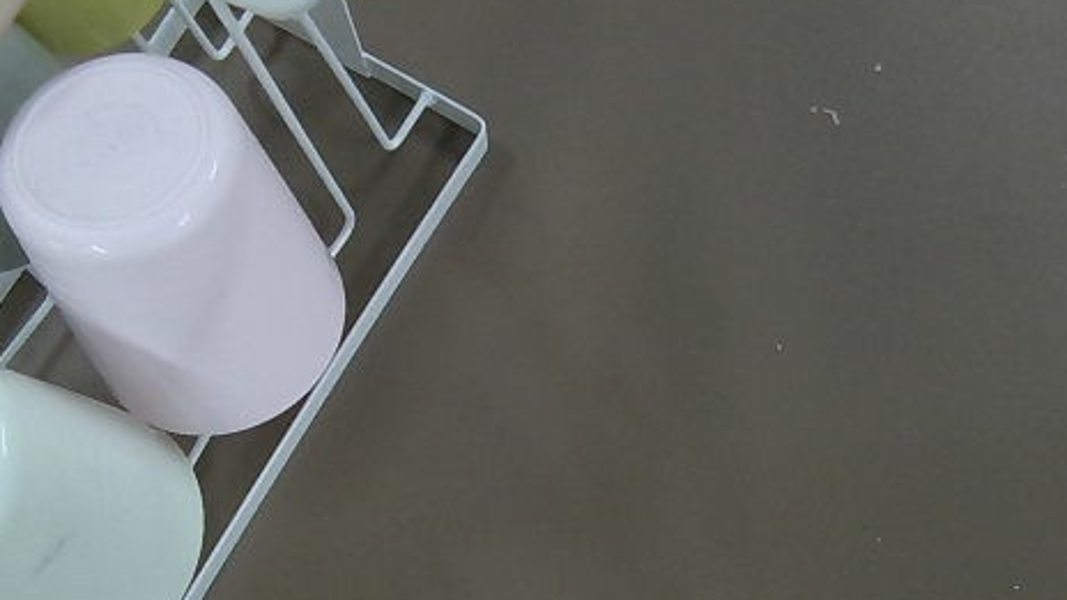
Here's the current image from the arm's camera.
From one end to the other, the cup near [182, 260] is roughly 10.1 cm.
A gripper closing on the cup near [182, 260] needs an opening of about 6.1 cm.
